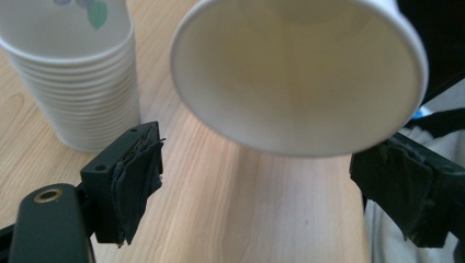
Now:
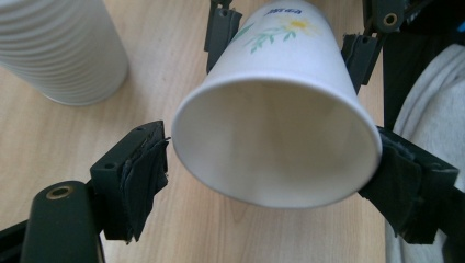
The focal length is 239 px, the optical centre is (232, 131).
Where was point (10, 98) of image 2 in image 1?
[28, 140]
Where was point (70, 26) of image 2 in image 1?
[112, 84]
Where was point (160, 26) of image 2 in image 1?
[171, 95]
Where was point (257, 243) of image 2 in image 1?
out of view
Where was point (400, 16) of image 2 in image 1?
moved
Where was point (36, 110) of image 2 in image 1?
[49, 153]
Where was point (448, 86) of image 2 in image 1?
hidden
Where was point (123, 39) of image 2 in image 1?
[138, 102]
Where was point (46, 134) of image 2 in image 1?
[53, 175]
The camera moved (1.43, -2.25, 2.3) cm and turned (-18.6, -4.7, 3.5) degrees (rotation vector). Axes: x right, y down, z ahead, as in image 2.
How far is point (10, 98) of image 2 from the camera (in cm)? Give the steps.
Same point in image 1: (28, 140)
Lens distortion: small
Corrected for the turn = (28, 140) rotated by (18.6, 4.7, -3.5) degrees = (53, 74)
Shift in x = 53 - 10 = 43 px
Pixels from centre = 53 - 232 = -179 px
Depth = (focal length · move right - pixels from centre · move ahead) / shift = (239 · 1.43 - (-179) · 2.3) / 43 = (341.77 - (-411.7)) / 43 = 753.47 / 43 = 17.5 cm
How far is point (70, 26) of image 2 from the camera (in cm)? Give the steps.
Same point in image 1: (112, 84)
Lens distortion: small
Corrected for the turn = (112, 84) rotated by (18.6, 4.7, -3.5) degrees = (118, 6)
Shift in x = 118 - 70 = 48 px
Pixels from centre = 118 - 232 = -114 px
Depth = (focal length · move right - pixels from centre · move ahead) / shift = (239 · 1.43 - (-114) · 2.3) / 48 = (341.77 - (-262.2)) / 48 = 603.97 / 48 = 12.6 cm
